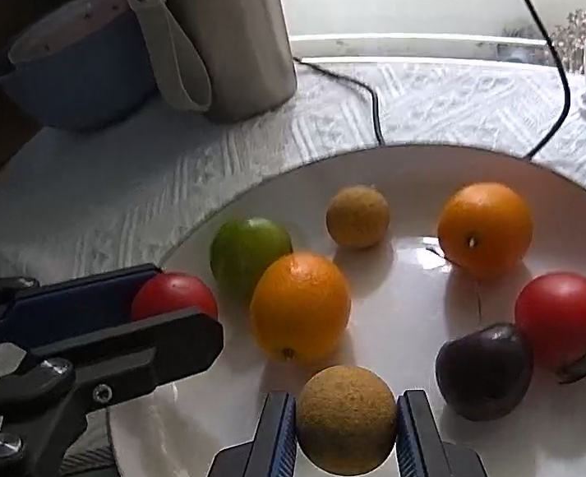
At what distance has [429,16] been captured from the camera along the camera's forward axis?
1.65m

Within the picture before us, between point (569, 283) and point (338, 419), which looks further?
point (569, 283)

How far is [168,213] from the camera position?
0.27 metres

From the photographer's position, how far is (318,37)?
6.170 ft

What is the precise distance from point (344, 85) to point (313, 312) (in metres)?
0.21

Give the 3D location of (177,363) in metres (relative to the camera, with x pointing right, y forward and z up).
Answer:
(-0.032, 0.132, -0.033)

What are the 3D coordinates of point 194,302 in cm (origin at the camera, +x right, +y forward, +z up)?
(-2.9, 14.5, -1.8)

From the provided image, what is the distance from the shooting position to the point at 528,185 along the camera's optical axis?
17.3cm

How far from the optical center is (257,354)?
0.18 metres

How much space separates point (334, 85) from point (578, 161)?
0.17 meters

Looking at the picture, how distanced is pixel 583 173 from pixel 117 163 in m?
0.28

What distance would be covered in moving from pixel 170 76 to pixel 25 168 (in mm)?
179

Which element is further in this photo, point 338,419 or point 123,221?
point 123,221

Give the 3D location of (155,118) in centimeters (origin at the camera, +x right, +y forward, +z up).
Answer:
(-10.3, 36.0, 9.0)

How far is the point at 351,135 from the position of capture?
0.27m

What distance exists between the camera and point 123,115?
37.4cm

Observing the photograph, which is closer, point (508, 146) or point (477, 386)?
point (477, 386)

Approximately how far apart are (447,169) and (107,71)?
0.25 meters

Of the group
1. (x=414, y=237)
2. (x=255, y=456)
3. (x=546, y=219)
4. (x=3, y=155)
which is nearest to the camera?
(x=255, y=456)

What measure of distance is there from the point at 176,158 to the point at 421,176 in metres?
0.17

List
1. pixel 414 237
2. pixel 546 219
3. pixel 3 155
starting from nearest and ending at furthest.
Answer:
pixel 546 219
pixel 414 237
pixel 3 155

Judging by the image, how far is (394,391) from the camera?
5.99 inches

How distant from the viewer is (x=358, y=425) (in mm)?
106
